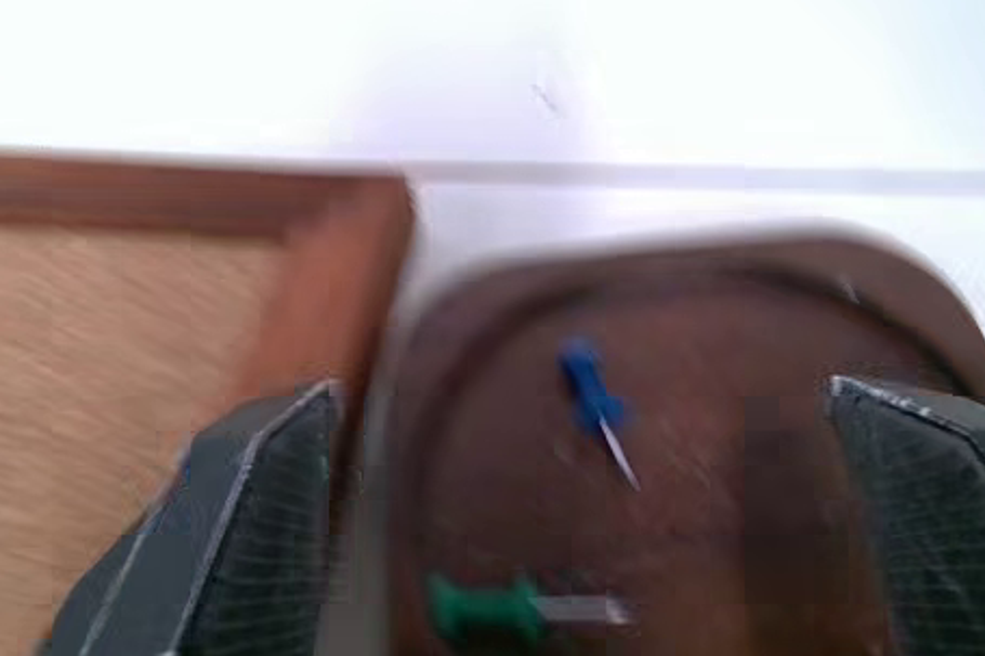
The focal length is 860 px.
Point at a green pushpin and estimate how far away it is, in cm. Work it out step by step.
Location: (518, 611)
Edge pixels: (428, 608), (625, 613)
Size in the image = √((625 − 428)² + (613 − 608)²) = 197 px
Physical size ≈ 2.6 cm
Depth = focal length × physical size ÷ size in the image = 860 × 2.6 ÷ 197 = 11.4 cm
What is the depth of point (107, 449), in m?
0.13
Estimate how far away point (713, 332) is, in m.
0.14
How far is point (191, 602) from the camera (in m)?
0.06
